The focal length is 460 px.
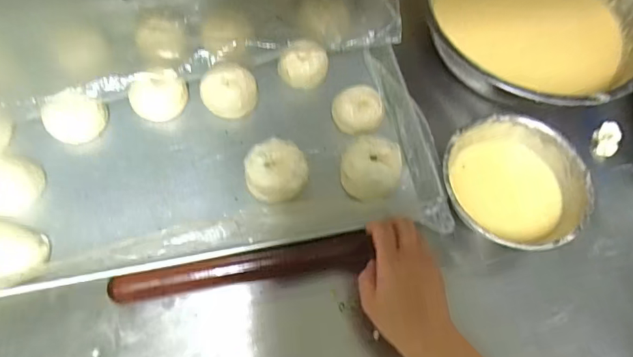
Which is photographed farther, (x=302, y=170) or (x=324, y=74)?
(x=324, y=74)

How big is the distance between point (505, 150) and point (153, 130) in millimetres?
449

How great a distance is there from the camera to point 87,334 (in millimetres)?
494

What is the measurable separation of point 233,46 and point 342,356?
1.297ft

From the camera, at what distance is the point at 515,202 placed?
0.560m

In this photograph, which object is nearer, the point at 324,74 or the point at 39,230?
the point at 39,230

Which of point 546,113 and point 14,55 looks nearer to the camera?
point 14,55

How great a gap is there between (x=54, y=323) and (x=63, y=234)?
0.099 metres

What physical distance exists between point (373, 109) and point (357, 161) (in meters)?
0.082

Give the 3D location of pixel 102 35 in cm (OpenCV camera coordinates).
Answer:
(-28.9, -19.3, 61.3)

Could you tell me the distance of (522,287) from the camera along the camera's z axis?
0.538 meters

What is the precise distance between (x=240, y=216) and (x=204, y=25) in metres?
0.279

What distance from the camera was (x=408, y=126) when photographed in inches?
23.01

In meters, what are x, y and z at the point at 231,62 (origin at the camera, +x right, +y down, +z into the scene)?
(-0.109, -0.149, 0.589)

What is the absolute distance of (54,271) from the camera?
0.487 meters

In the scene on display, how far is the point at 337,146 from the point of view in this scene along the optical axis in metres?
0.611

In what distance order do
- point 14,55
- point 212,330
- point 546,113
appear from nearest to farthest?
point 212,330 → point 14,55 → point 546,113

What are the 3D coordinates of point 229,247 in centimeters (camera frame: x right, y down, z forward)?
(-10.0, 7.9, 53.0)

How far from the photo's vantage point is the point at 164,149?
23.21 inches

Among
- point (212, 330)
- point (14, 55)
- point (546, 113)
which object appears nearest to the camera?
point (212, 330)

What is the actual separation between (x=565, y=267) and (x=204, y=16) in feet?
1.830

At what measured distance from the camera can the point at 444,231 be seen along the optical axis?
0.558m

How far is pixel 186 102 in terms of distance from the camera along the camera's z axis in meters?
0.616
